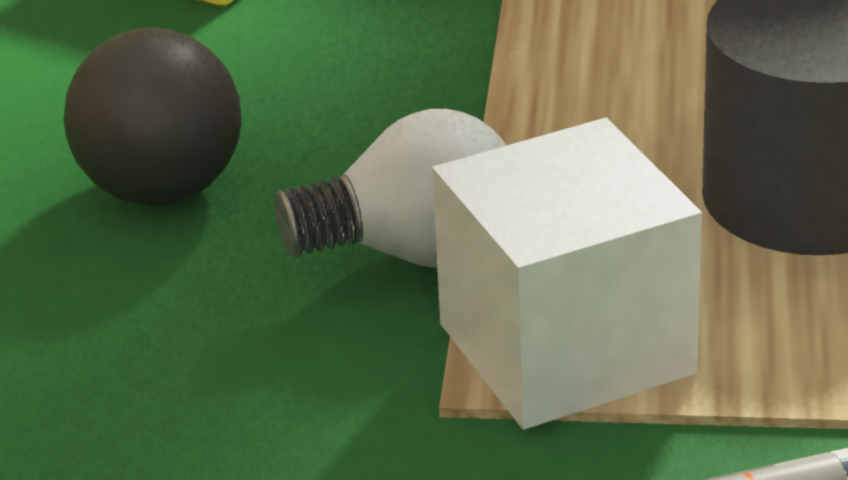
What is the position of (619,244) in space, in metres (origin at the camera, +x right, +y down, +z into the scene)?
(0.042, 0.001, 0.503)

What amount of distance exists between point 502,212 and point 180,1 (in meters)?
0.213

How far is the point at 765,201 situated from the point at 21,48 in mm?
232

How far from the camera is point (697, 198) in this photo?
59.1 centimetres

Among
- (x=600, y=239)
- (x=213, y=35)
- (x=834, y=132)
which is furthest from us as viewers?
(x=213, y=35)

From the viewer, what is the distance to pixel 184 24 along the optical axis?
683 mm

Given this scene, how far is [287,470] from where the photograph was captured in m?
0.516

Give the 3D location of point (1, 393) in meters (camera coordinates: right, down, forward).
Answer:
(-0.098, 0.036, 0.543)

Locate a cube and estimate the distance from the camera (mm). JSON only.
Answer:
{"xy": [567, 270], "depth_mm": 500}

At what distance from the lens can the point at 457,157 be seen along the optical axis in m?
0.548

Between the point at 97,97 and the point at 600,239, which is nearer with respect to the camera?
the point at 600,239

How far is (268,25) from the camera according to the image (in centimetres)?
68.0

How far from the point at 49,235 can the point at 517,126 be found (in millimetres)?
127

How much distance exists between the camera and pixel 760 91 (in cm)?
54.9

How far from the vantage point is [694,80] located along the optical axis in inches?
25.15

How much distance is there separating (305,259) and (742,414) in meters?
0.122

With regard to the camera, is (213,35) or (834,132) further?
(213,35)

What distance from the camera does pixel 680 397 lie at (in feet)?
1.726
